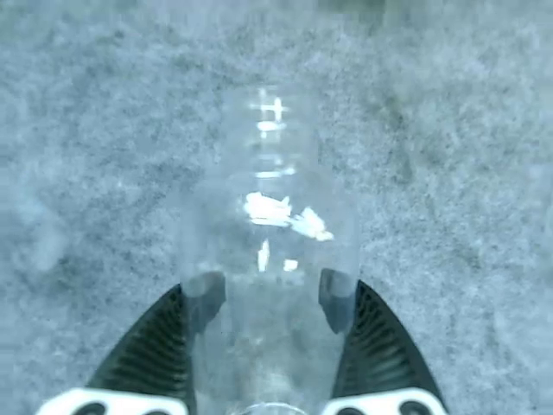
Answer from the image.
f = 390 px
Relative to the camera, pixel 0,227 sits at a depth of 13.7 cm.
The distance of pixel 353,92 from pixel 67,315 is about 12.9 cm.
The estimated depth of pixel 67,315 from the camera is 13.7 cm.
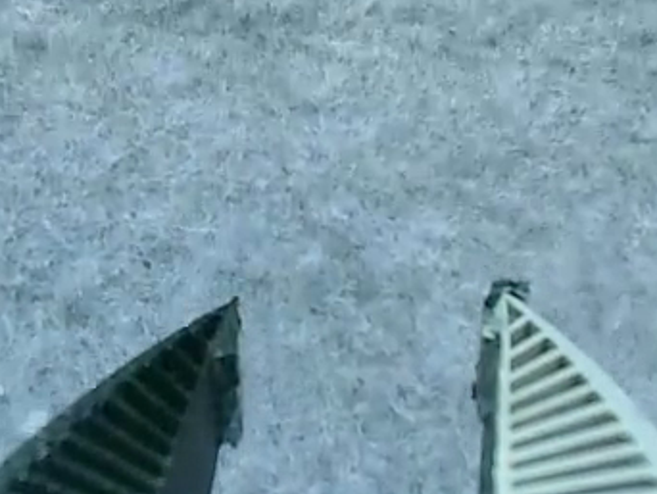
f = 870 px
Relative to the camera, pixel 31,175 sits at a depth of 17.8 cm.
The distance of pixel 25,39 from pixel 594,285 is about 12.8 cm.
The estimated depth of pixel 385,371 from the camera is 16.9 cm.
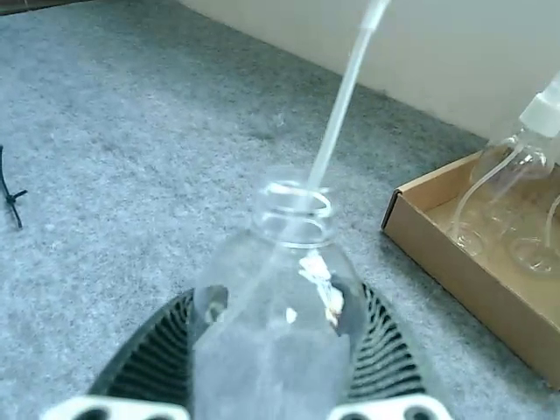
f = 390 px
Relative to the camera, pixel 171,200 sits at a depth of 31.0 cm.
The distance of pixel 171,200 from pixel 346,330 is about 23.5 cm.
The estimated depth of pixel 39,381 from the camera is 20.2 cm.
